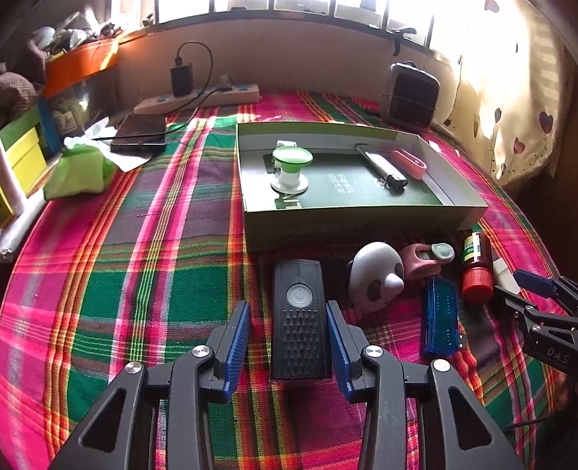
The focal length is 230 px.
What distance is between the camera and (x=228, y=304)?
0.421 ft

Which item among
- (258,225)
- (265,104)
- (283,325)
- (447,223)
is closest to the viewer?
(283,325)

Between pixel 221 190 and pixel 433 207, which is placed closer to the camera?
pixel 433 207

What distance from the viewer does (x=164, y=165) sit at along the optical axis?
0.224 metres

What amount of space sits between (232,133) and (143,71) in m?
0.413

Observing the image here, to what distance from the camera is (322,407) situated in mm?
93

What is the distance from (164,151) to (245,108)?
0.611ft

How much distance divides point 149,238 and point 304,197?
0.132m

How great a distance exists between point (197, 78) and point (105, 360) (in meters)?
0.580

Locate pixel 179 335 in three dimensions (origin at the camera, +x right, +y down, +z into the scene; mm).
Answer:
(-62, 56, 112)

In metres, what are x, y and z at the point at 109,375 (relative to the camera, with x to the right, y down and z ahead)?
(-0.105, 0.080, 0.085)

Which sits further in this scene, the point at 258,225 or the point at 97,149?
the point at 97,149

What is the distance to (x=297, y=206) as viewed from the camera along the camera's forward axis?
187 millimetres

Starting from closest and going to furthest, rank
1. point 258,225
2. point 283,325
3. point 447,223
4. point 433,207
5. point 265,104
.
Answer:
point 283,325 → point 258,225 → point 433,207 → point 447,223 → point 265,104

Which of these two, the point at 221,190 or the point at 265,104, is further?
the point at 265,104

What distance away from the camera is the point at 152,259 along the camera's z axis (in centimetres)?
14.4

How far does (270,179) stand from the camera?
0.210 meters

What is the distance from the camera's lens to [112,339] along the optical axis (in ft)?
0.331

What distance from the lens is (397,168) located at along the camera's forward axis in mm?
255

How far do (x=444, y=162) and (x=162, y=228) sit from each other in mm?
312

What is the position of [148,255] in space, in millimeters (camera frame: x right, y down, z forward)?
(-103, 14, 146)

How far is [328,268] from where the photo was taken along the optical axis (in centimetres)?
15.2

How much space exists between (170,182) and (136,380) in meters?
0.195
